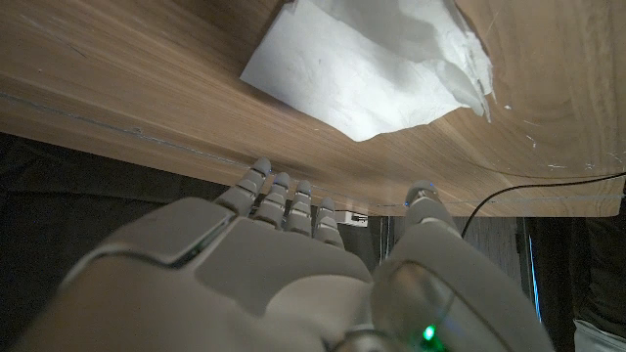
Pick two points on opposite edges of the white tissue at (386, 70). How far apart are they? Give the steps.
Real size ~ 17.8 cm
Edge pixels: (244, 70), (490, 70)
Size in the image = 490 - 244 = 246 px
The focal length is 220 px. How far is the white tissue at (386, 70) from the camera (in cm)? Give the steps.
Distance from the camera = focal length * real size / size in the image = 220 * 17.8 / 246 = 15.9 cm
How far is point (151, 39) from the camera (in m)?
0.16
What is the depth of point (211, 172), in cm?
53.3
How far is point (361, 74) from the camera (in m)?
0.17
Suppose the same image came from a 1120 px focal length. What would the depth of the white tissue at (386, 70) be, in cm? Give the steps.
Distance from the camera = focal length * real size / size in the image = 1120 * 17.8 / 246 = 81.0 cm
